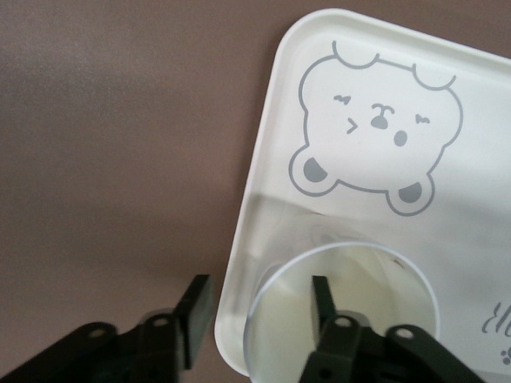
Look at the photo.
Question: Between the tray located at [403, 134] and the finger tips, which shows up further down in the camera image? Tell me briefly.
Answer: The finger tips are further down in the camera image.

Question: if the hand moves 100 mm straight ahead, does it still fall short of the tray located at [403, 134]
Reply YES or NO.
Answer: NO

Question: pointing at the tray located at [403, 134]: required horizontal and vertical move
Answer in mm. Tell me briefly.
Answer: Shift it 84 mm right and 85 mm up.

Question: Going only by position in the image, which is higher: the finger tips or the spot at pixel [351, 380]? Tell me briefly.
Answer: The finger tips are higher in the image.

